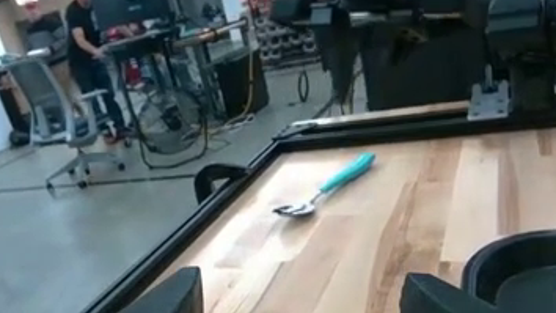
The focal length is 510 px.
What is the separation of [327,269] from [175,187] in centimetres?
296.7

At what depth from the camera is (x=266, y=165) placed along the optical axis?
2.541 feet

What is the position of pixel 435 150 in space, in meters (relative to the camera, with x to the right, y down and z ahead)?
(0.206, -0.007, 0.678)

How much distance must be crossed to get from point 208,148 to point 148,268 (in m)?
3.456

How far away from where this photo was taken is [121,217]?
3.022m

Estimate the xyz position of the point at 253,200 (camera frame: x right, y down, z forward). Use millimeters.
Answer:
(-32, 58, 659)

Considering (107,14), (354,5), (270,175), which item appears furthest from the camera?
(107,14)

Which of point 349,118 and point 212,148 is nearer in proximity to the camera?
point 349,118

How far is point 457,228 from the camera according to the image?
47.7 centimetres

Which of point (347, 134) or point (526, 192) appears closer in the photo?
point (526, 192)

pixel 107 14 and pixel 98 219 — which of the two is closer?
pixel 98 219

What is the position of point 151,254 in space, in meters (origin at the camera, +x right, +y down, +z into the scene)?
(-0.134, 0.103, 0.526)

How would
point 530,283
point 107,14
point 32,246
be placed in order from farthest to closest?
point 107,14 > point 32,246 > point 530,283

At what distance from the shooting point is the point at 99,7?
368.7 cm

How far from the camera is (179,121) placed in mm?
4173

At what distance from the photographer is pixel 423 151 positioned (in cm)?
68.8

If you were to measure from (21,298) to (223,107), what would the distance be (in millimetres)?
2435

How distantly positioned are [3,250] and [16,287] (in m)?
0.611

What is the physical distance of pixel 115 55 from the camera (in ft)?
12.412

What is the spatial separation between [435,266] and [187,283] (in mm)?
374

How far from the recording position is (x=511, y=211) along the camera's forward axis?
487 mm

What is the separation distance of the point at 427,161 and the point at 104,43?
3.680 metres

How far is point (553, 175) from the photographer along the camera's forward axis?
21.18 inches
